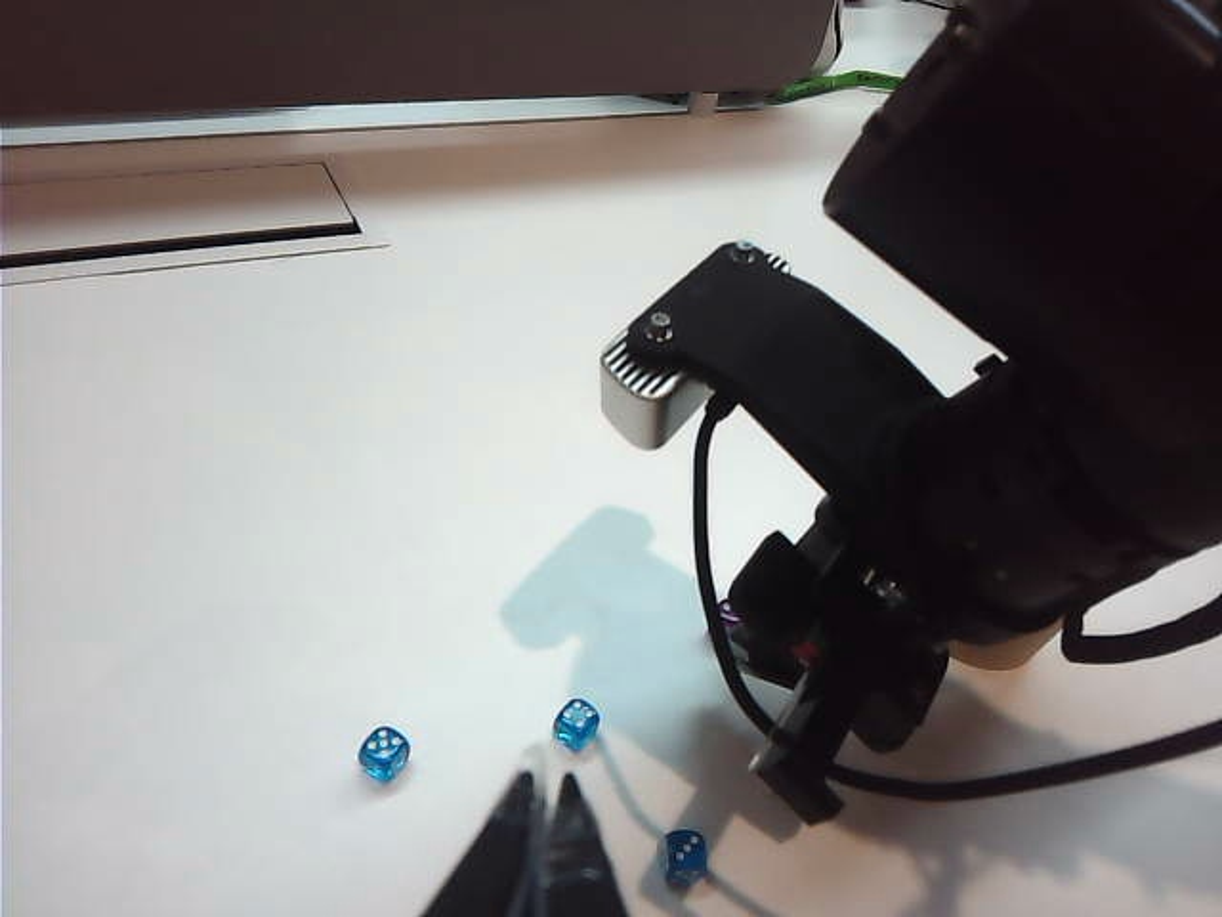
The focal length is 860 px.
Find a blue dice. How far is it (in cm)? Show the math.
Location: (575, 726)
Edge pixels: (563, 744), (589, 705)
Size in the image = √((589 − 563)² + (744 − 705)²) = 47 px
Actual size ≈ 1.5 cm
Distance = focal length × actual size ÷ size in the image = 860 × 1.5 ÷ 47 = 27.4 cm
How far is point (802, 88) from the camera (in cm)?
78.9
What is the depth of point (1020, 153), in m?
0.132
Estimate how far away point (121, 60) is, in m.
0.504
